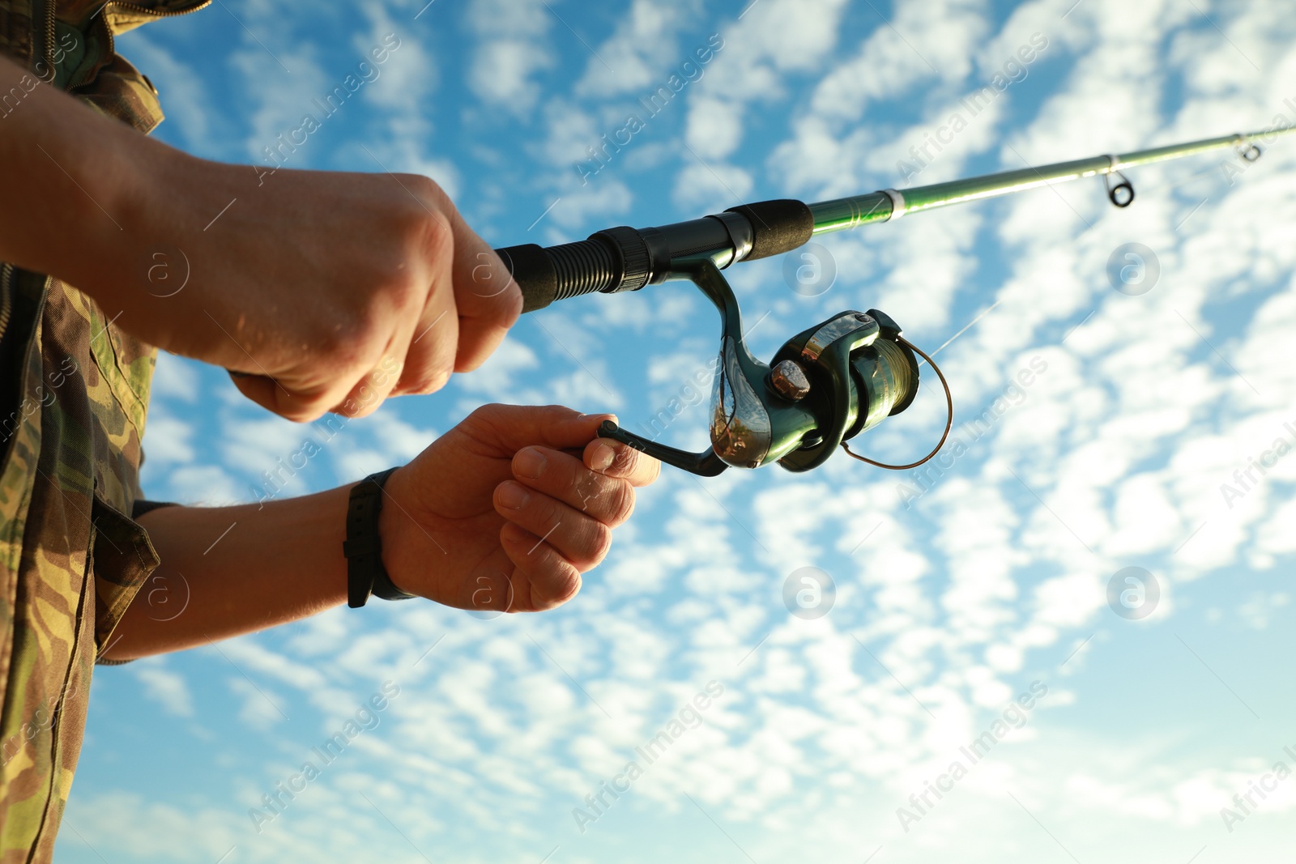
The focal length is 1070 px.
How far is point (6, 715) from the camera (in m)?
0.334
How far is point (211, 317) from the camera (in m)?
0.244
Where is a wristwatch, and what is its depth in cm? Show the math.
Location: (367, 544)
Opposite edges: (366, 477), (367, 602)
Size in pixels = √((367 − 366)² + (602 − 477)²) = 125 px
Physical size ≈ 6.0 cm
Depth = focal length × physical size / size in pixels = 1070 × 6.0 / 125 = 51.4 cm
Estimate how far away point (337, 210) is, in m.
0.255
